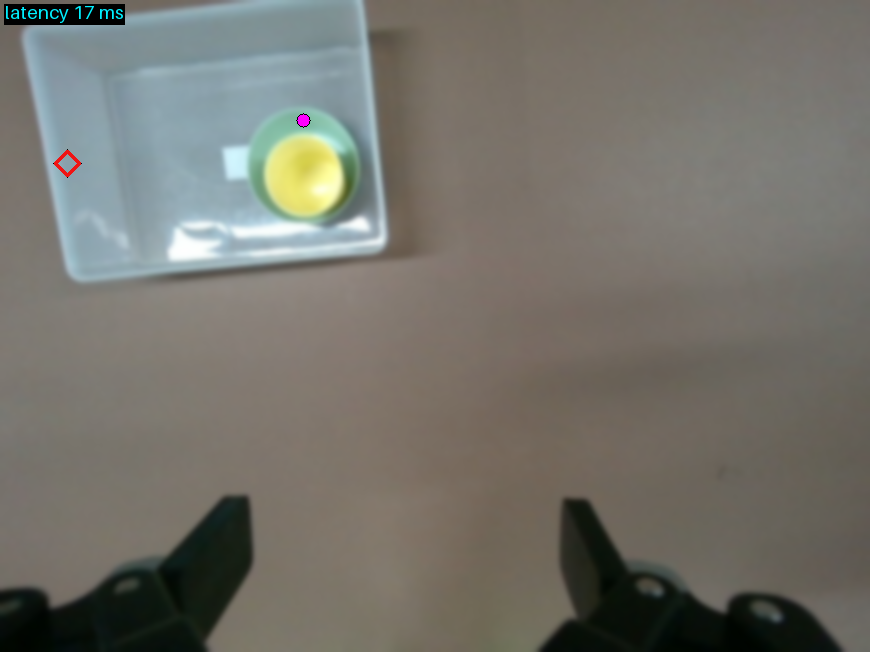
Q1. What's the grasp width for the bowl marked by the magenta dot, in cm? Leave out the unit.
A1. 11.8

